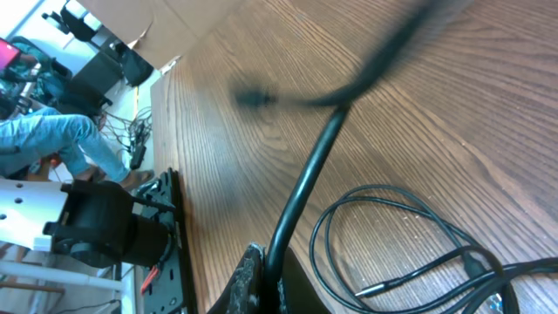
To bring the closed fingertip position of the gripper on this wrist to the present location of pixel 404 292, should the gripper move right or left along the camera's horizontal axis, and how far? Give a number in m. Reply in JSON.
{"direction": "right", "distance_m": 0.115}

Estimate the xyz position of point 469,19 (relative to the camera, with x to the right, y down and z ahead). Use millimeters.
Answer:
(242, -170, 351)

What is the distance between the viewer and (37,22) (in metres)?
3.07

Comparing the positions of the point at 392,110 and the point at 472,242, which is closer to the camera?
the point at 472,242

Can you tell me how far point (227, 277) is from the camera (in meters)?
0.36

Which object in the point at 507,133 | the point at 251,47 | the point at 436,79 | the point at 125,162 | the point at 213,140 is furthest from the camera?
the point at 125,162

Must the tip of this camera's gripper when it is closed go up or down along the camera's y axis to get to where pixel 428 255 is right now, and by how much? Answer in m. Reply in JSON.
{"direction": "down", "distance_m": 0.056}

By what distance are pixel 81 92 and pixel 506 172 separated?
13.119 ft

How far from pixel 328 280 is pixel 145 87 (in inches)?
135.95

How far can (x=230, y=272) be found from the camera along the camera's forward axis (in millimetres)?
361

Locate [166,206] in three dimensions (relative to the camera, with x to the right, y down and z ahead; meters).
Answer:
(-0.168, 0.078, 0.434)

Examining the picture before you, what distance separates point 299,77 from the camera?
47.4 centimetres

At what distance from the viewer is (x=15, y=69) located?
8.698 feet

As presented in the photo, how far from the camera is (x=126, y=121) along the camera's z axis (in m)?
2.96

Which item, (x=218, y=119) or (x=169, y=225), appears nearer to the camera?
(x=169, y=225)

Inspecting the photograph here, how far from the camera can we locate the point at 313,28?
1.706 feet

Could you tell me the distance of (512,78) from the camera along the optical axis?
29.0 centimetres

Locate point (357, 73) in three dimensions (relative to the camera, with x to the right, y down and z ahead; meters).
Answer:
(0.117, -0.118, 0.407)

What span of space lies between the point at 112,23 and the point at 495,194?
820 millimetres

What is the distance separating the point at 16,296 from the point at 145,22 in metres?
2.49

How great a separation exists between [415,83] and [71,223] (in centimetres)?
42.0

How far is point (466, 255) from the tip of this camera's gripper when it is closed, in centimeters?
22.3

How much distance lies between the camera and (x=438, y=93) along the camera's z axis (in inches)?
12.79

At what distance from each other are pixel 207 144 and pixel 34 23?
12.610 feet

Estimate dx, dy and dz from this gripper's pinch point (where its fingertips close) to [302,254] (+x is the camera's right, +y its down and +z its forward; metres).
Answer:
(0.029, 0.077, 0.225)

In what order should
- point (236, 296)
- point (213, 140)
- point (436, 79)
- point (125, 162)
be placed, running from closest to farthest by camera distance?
point (236, 296)
point (436, 79)
point (213, 140)
point (125, 162)

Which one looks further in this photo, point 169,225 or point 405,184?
point 169,225
